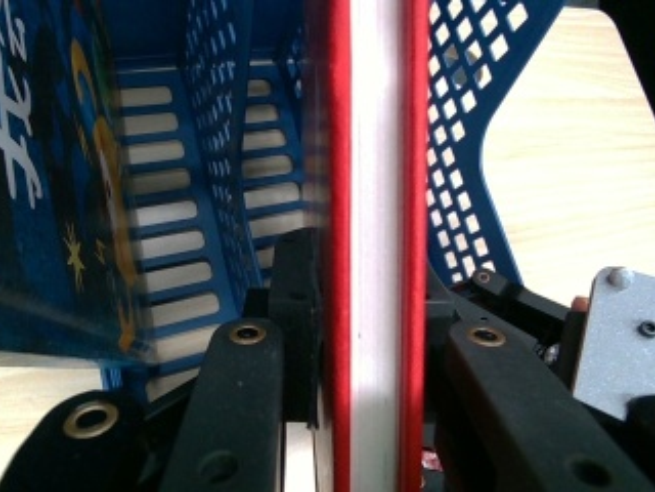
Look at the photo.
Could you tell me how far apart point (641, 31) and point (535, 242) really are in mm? 1174 mm.
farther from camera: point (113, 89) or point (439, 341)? Point (113, 89).
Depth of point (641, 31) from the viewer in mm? 1219 mm.
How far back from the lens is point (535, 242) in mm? 417 mm.
